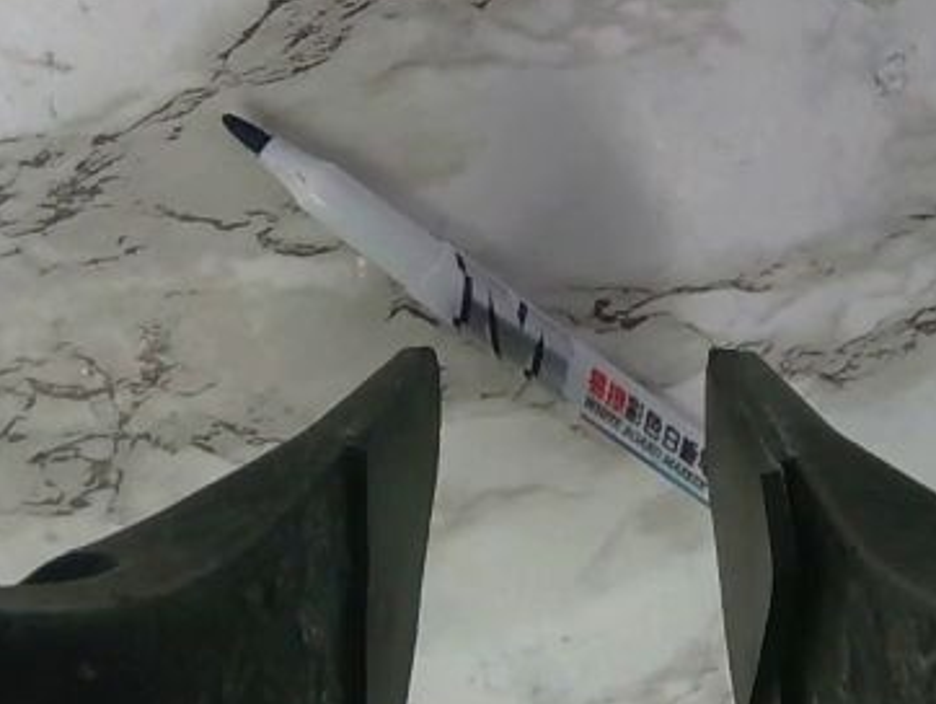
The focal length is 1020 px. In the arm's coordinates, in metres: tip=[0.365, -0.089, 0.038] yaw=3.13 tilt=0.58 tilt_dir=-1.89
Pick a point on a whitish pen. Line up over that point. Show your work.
Whitish pen: at (427, 267)
Going straight down, the gripper lands at: (557, 325)
Offset right in the picture ≈ -0.019 m
Offset up in the picture ≈ 0.011 m
Picture right, in the arm's axes = (cos(yaw), sin(yaw)) = (cos(3.13), sin(3.13)) = (-1.000, 0.012)
Picture up, in the arm's axes = (-sin(yaw), cos(yaw)) = (-0.012, -1.000)
Move = offset right × picture right + offset up × picture up = -0.019 × (-1.000, 0.012) + 0.011 × (-0.012, -1.000) = (0.019, -0.011) m
New position = tip + move = (0.365, -0.089) + (0.019, -0.011) = (0.384, -0.100) m
Distance to move = √(0.019² + (-0.011)²) = 0.022 m
Lined up to begin with (within 0.02 m)? 0.022 ≥ 0.02, so no
